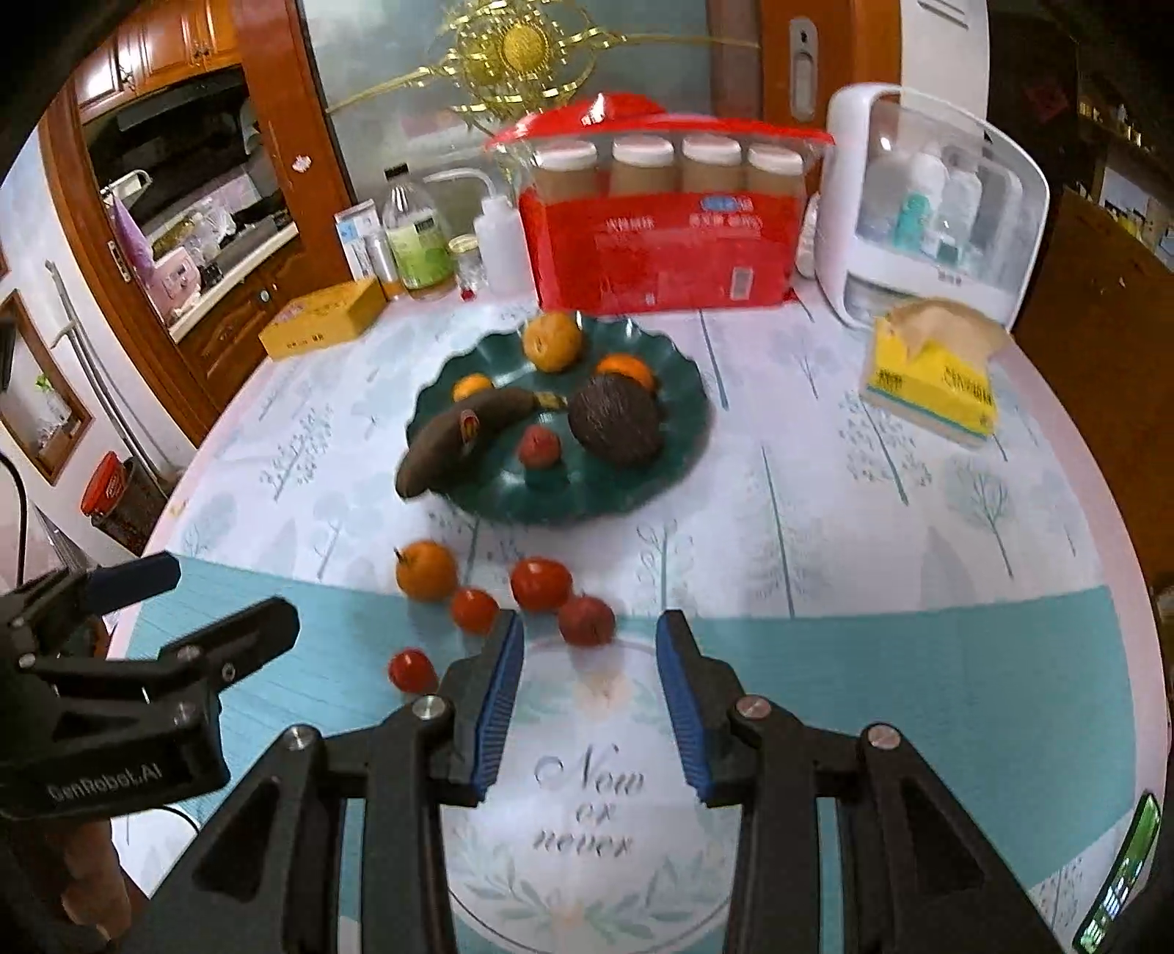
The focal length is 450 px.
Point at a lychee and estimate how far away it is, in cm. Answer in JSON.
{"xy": [587, 621], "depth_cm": 23.4}
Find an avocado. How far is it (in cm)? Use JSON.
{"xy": [614, 420], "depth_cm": 28.7}
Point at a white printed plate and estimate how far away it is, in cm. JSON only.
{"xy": [587, 793], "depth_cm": 20.1}
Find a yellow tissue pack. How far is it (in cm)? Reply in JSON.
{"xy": [932, 382], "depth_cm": 28.8}
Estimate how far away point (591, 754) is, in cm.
21.4
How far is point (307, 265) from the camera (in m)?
1.309
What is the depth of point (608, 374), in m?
0.294
